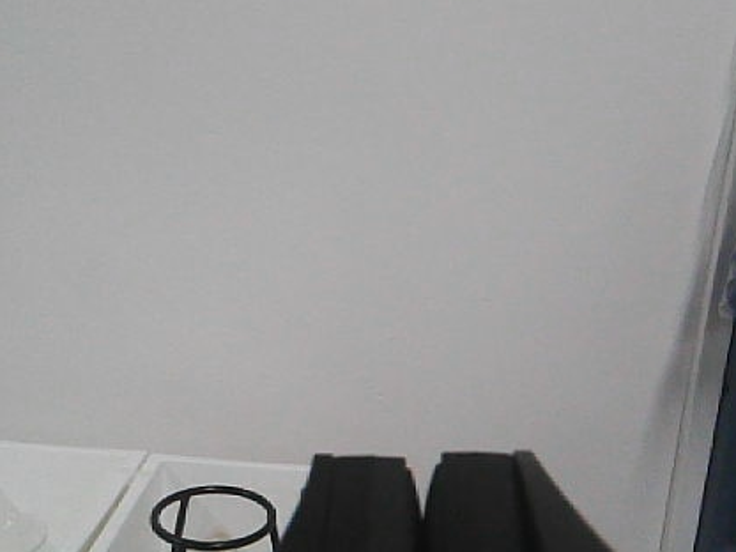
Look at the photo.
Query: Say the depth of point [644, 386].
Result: I'd say 74.5 centimeters.
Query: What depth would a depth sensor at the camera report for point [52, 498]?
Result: Approximately 71.2 centimeters.
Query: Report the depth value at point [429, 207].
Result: Around 72.1 centimeters.
